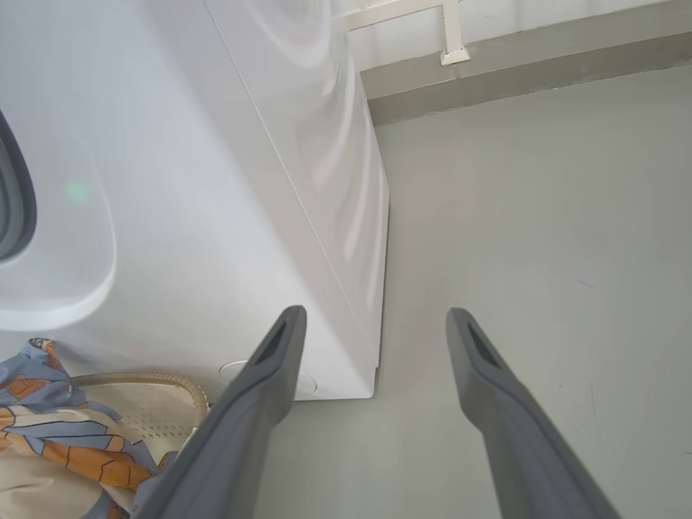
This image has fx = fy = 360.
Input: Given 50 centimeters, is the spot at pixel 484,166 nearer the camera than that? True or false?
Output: False.
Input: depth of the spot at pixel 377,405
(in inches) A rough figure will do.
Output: About 17 inches from the camera.
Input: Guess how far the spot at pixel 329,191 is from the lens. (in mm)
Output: I'd estimate 336 millimeters.
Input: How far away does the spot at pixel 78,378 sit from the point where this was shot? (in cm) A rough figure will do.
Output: Looks like 42 centimeters.
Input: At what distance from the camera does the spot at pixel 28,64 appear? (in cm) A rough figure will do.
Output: Maybe 18 centimeters.
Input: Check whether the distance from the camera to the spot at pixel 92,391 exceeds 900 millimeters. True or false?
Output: False.
